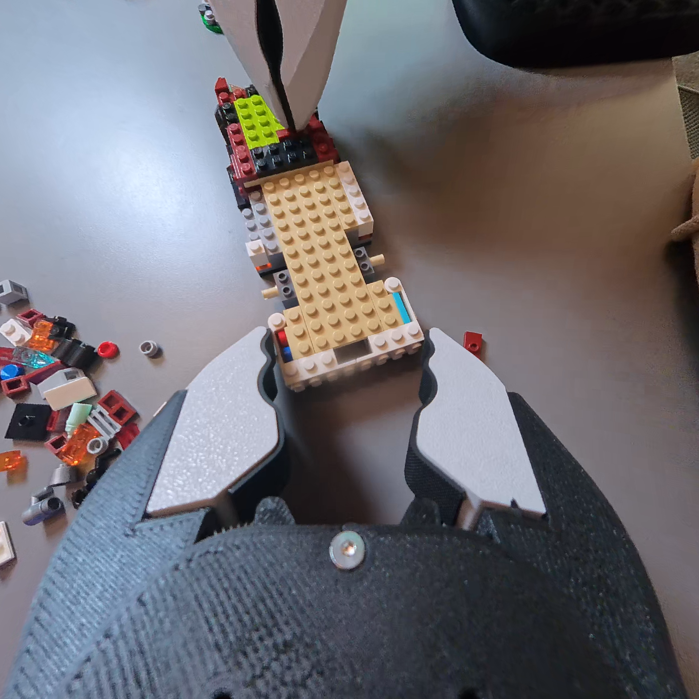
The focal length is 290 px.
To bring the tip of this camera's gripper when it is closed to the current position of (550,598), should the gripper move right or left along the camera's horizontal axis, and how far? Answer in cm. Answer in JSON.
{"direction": "right", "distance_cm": 3.1}

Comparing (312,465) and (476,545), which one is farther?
(312,465)

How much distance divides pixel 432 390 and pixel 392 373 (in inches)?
2.07

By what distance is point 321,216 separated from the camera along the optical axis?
0.484ft

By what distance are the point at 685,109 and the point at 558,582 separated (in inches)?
13.34

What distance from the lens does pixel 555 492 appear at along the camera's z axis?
6.3 cm

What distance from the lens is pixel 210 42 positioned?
0.687 ft

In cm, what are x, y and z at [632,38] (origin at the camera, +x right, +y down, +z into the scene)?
(18.9, -20.7, 19.6)

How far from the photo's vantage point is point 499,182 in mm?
178

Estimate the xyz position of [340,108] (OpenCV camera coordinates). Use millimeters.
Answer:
(-6, -159, 194)

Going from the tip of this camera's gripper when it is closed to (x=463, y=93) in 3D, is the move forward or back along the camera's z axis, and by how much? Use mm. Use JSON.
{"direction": "forward", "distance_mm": 53}

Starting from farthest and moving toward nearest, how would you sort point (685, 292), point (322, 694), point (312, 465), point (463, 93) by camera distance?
point (463, 93) > point (685, 292) > point (312, 465) > point (322, 694)

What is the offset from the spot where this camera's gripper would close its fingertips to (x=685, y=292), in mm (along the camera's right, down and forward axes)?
(182, -22, 14)

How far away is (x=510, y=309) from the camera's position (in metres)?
0.155

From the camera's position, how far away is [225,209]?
171 mm

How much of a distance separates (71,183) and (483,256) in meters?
0.246

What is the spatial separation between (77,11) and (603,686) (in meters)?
0.416

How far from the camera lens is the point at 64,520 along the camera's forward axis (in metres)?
0.127

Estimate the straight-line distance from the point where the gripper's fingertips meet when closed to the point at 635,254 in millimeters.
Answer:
168

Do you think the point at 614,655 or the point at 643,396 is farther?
the point at 643,396

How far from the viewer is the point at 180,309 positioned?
6.07 inches

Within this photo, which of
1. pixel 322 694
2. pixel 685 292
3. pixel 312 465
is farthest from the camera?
pixel 685 292

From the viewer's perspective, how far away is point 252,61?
0.419 ft

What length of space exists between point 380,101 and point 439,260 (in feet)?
0.408

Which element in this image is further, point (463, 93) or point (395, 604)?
point (463, 93)

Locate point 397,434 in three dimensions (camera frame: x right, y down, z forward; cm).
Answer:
(2.3, 4.0, 13.8)

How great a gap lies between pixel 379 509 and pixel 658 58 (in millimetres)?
351
